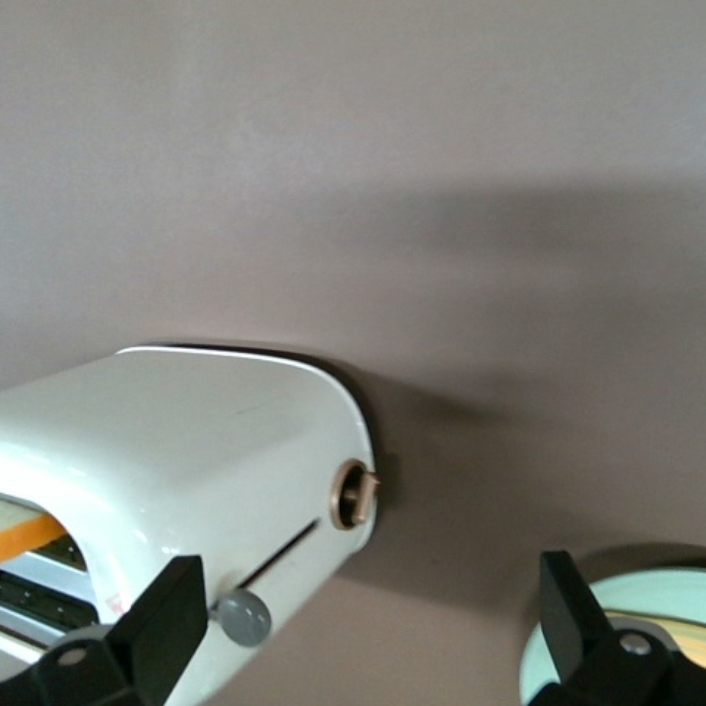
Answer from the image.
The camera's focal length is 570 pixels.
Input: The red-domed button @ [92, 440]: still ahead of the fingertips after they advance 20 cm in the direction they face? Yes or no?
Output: No red-domed button in view, so I can't say.
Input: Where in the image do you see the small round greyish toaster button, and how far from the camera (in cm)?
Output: [243, 617], 22.3 cm
